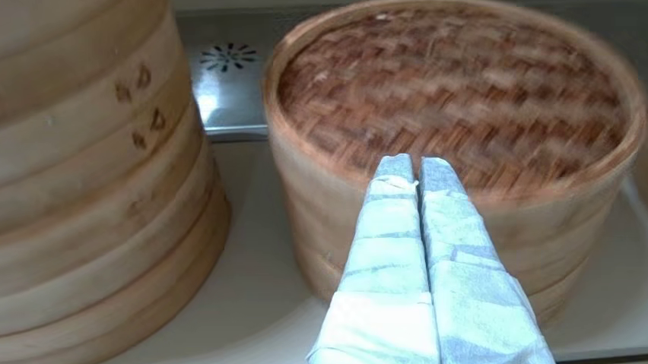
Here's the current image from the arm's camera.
> camera to the point at (42, 138) distance pls
a. 28.5 centimetres
b. 13.2 centimetres
a.
> Identify whichever of the point at (417, 71) and the point at (204, 304) lies farther from the camera.
a. the point at (204, 304)
b. the point at (417, 71)
a.
> From this vantage point, how far off is the point at (101, 195)?
a. 64.3 centimetres
b. 32.4 centimetres
b.
> How much deeper does the point at (624, 308) sit in the image than the point at (511, 182)?
a. 16.0 centimetres
b. 10.8 centimetres
c. 35.1 centimetres
d. 23.7 centimetres
b.
> how far apart the point at (204, 304) and the point at (42, 138)
a. 20.4 centimetres
b. 47.8 centimetres
c. 13.4 centimetres
d. 31.3 centimetres
a.
> How far off is the point at (252, 69) from whoever took this picture?
a. 35.8 centimetres
b. 67.1 centimetres
c. 235.2 centimetres
d. 125.6 centimetres
b.
